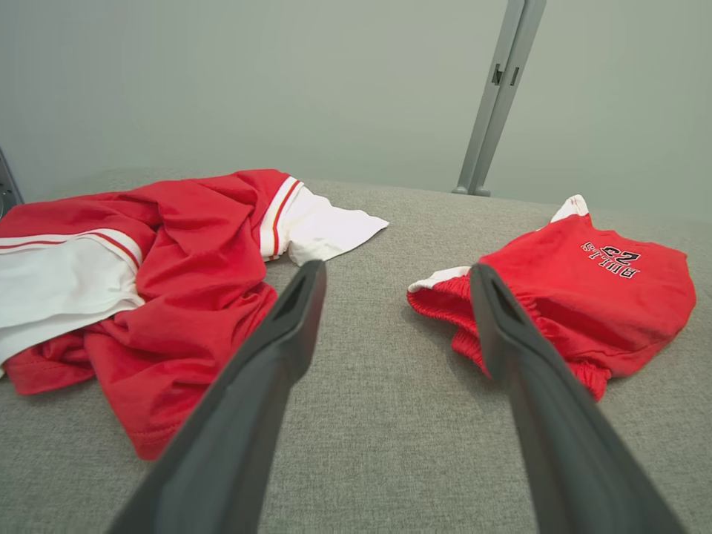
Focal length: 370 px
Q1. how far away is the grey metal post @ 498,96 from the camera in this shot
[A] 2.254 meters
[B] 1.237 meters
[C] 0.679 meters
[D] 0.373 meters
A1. [C] 0.679 meters

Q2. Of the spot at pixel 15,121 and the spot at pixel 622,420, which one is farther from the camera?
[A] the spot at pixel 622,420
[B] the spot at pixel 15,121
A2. [B] the spot at pixel 15,121

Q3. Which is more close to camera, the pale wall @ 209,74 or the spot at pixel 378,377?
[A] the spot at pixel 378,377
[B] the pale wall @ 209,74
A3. [A] the spot at pixel 378,377

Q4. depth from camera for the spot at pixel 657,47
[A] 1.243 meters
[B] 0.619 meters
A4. [B] 0.619 meters

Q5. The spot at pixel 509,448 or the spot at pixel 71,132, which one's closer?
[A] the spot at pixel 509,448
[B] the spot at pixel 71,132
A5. [A] the spot at pixel 509,448

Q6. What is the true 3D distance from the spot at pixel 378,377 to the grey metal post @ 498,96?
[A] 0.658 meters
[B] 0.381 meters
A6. [A] 0.658 meters

